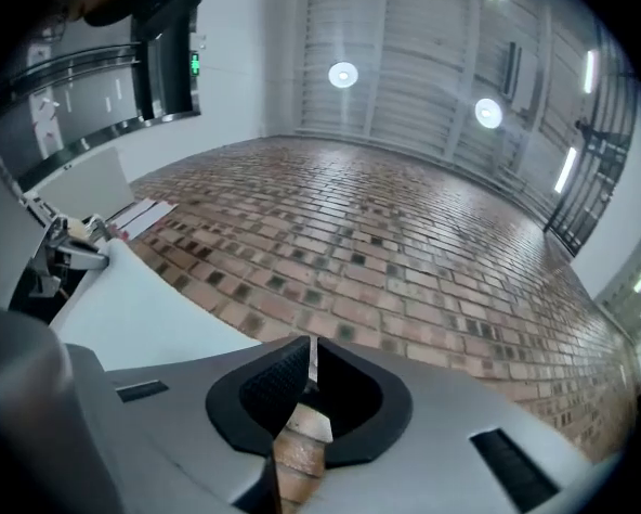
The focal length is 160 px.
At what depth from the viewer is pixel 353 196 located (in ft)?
2.780

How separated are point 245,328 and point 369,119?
429.1 cm

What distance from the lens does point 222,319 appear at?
0.326 m

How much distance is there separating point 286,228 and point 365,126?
388.0cm

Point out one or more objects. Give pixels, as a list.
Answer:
- cloth [132, 313]

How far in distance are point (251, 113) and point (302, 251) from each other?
11.429ft

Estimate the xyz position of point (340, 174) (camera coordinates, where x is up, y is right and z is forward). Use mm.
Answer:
(616, 152, 1129)

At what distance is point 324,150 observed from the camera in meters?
1.879

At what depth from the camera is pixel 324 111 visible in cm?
307.6

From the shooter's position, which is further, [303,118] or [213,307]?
[303,118]

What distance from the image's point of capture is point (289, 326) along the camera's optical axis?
0.336m

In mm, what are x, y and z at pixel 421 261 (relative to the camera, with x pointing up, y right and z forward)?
(-18, 358, 526)

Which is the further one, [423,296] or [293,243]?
[293,243]

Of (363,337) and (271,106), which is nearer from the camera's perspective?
(363,337)

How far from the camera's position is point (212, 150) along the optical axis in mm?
1826

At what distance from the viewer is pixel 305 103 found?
3.050 meters

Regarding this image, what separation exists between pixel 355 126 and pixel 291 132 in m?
1.520

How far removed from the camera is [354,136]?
10.113 feet
